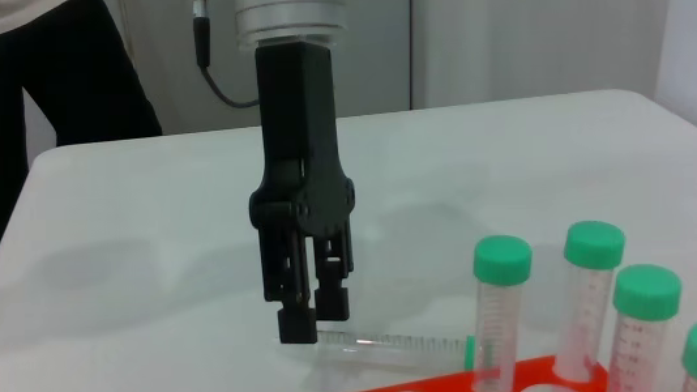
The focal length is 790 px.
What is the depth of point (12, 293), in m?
0.525
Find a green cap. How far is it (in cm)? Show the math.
Pixel: (646, 295)
Edge pixels: (647, 265), (647, 320)
Apparent size = 320 − 265 = 55 px
Real size ≈ 2.0 cm
Depth = focal length × real size ÷ apparent size = 790 × 2.0 ÷ 55 = 28.7 cm
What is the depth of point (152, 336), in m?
0.480
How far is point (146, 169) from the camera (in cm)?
70.2
